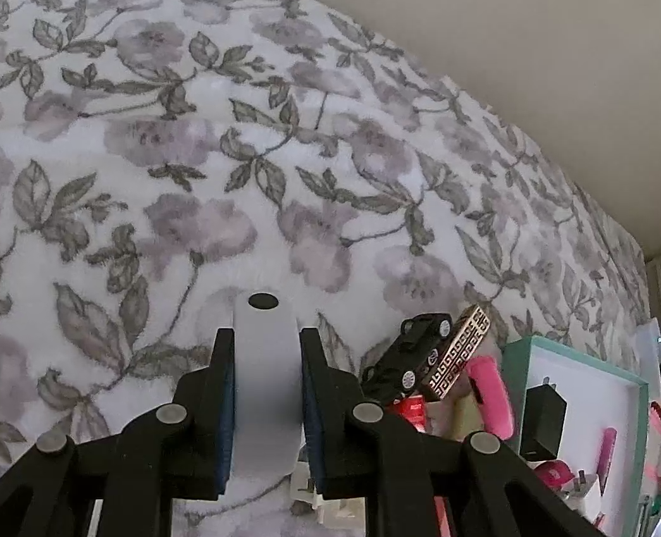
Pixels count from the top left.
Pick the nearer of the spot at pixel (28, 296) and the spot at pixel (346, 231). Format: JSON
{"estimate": "spot at pixel (28, 296)"}
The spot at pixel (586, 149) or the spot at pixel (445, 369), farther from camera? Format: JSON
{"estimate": "spot at pixel (586, 149)"}
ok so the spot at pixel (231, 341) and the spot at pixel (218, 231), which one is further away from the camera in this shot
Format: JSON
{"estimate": "spot at pixel (218, 231)"}
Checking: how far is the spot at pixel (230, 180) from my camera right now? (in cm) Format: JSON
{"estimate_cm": 24.4}
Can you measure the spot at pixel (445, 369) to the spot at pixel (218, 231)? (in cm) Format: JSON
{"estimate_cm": 17.2}
